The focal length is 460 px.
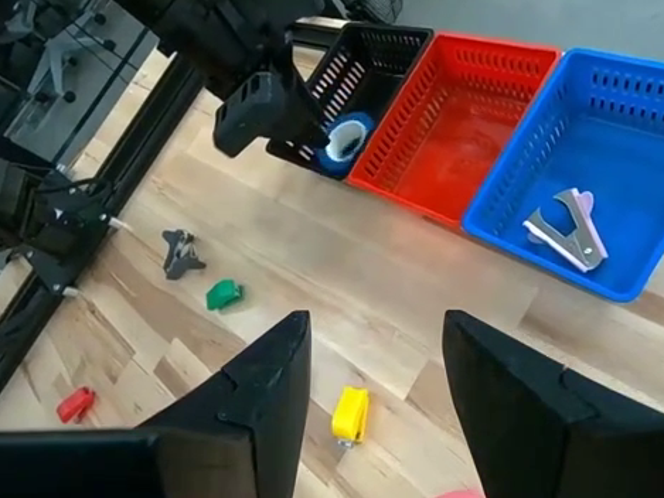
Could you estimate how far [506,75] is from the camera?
37.4 centimetres

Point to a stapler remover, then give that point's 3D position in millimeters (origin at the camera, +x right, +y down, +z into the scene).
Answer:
(581, 245), at (172, -3, 312)

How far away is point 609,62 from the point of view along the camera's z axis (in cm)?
30.3

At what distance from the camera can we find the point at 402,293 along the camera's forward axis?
1.255ft

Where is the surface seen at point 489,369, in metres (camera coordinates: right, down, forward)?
(0.027, 0.021, 0.079)

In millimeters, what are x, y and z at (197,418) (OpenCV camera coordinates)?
(-18, 22, 60)

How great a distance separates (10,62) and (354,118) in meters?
3.906

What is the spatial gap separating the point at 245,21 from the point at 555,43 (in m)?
1.358

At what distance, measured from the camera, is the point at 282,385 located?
0.244 feet

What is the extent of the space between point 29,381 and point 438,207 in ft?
1.850

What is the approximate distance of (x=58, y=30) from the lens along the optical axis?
3387 millimetres

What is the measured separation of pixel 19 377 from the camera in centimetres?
61.0

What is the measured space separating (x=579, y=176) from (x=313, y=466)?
306 mm

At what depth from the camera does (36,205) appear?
567 mm

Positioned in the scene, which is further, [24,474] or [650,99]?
[650,99]

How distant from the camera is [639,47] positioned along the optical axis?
4.052 feet

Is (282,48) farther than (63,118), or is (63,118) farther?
(63,118)

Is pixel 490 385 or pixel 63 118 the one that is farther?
pixel 63 118
